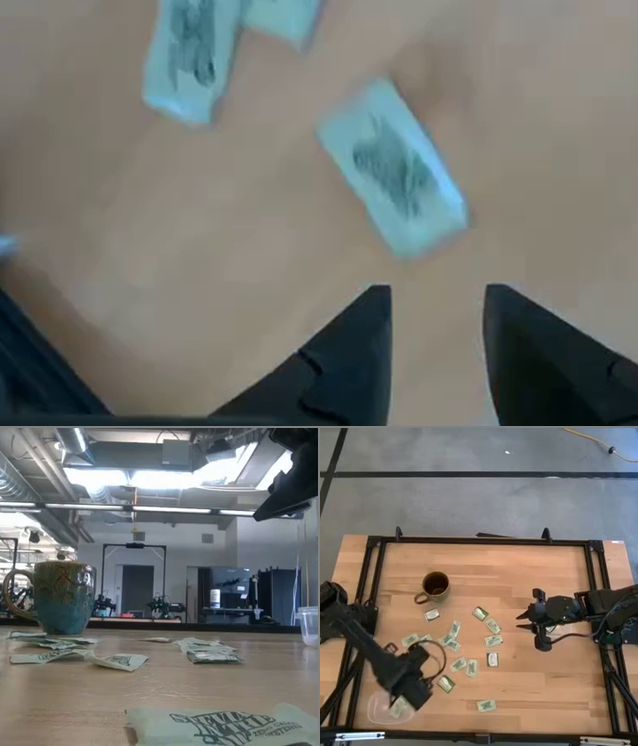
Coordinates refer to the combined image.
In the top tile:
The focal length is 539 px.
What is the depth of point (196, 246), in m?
0.23
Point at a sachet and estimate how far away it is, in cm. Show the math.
Location: (392, 168)
Opposite edges: (348, 99), (441, 241)
Size in pixels = √((441 − 348)² + (241 − 99)²) = 170 px
Physical size ≈ 6.4 cm
Distance = focal length × physical size ÷ size in pixels = 539 × 6.4 ÷ 170 = 20.3 cm
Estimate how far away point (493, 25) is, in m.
0.19
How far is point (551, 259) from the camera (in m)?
0.20
